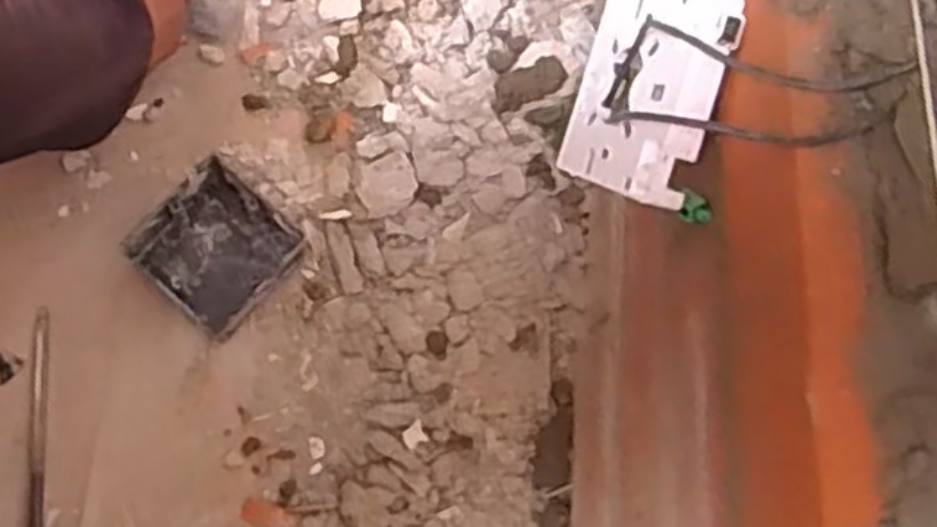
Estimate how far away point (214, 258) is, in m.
0.513
